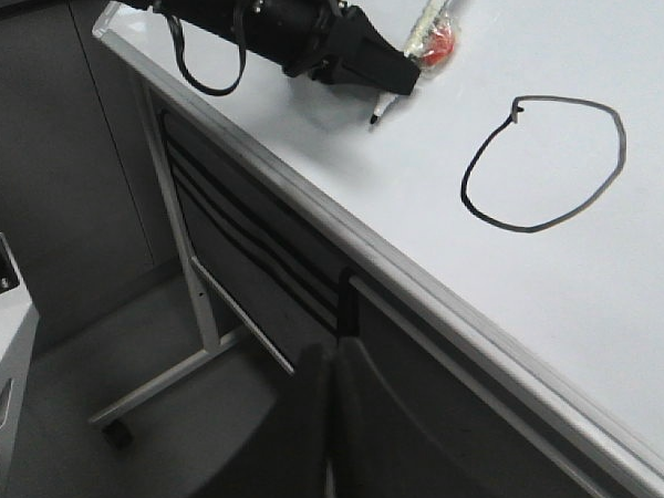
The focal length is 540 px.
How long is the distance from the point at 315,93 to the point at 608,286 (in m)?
0.279

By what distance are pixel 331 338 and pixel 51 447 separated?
3.027ft

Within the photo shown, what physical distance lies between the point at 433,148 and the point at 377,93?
7.4 cm

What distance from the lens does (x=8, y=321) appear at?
49.5cm

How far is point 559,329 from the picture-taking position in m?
0.324

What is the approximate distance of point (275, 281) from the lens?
27.73 inches

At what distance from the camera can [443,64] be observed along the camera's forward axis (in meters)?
0.410

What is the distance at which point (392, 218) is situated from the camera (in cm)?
40.1

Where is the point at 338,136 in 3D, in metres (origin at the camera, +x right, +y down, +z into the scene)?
(0.005, -0.093, 0.446)

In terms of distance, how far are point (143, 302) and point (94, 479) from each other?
45.0 cm

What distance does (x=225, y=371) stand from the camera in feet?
4.338

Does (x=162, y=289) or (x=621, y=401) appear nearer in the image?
(x=621, y=401)

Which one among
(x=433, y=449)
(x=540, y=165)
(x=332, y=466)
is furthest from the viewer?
(x=540, y=165)

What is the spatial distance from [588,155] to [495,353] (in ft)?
0.450

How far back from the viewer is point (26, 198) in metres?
1.042

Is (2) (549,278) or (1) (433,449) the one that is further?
(2) (549,278)

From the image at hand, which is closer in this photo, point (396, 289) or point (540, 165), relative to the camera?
point (540, 165)

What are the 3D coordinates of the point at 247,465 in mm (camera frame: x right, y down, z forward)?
(-11, 29, 75)

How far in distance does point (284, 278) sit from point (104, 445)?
820mm

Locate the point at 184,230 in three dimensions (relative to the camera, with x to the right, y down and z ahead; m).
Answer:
(-0.257, -0.032, 0.945)

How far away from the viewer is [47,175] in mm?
1035

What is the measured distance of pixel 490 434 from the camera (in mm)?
452

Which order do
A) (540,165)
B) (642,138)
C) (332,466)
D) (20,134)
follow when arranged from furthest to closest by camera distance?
(20,134) → (540,165) → (642,138) → (332,466)
